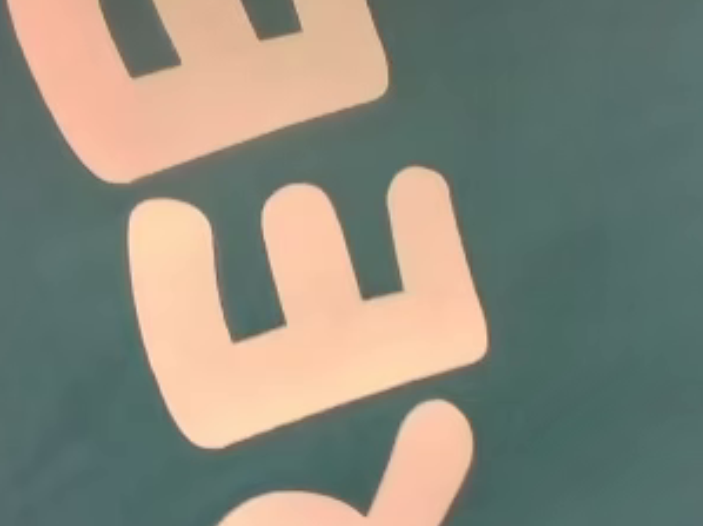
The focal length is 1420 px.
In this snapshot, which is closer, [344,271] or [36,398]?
[36,398]

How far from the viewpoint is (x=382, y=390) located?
203 millimetres

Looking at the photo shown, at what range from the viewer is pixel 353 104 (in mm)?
213

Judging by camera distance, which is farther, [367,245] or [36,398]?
[367,245]

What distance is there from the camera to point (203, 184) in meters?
0.199

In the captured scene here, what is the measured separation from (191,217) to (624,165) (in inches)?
3.00

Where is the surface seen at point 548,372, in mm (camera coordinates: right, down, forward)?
(30, 17, 217)

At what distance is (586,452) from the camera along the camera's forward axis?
8.50 inches

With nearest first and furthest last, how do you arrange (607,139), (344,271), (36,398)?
1. (36,398)
2. (344,271)
3. (607,139)

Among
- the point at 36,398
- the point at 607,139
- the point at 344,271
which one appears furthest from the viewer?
the point at 607,139

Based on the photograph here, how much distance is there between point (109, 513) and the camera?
7.14 inches

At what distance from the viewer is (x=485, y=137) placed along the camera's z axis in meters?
0.222

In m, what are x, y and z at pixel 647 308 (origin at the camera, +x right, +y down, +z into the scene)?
(0.048, 0.007, 0.228)

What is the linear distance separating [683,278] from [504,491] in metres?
0.051

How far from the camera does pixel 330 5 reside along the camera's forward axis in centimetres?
21.5

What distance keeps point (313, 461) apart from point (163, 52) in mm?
61

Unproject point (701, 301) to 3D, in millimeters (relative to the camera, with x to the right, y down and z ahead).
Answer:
(58, 6, 233)

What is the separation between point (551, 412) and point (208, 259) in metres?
0.058

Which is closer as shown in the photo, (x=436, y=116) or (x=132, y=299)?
(x=132, y=299)

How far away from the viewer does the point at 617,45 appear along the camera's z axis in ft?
0.780

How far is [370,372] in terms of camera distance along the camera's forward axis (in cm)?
20.3
